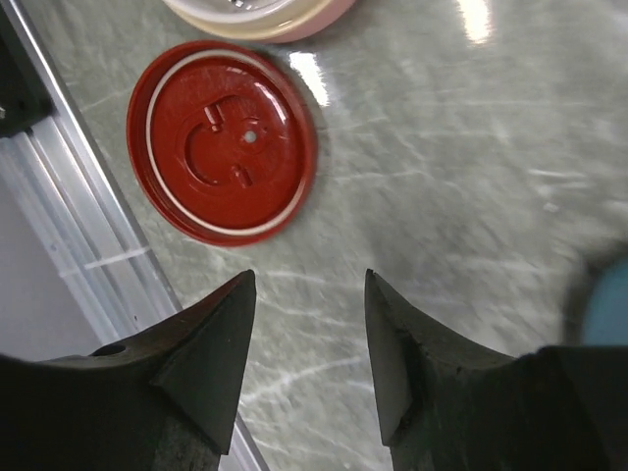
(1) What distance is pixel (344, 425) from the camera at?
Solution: 0.291 m
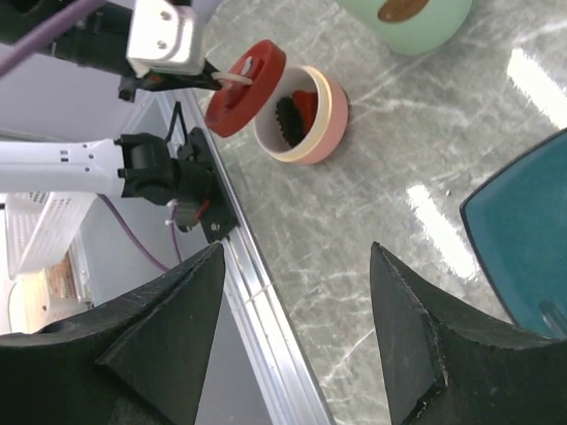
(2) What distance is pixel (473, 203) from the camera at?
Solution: 0.350 m
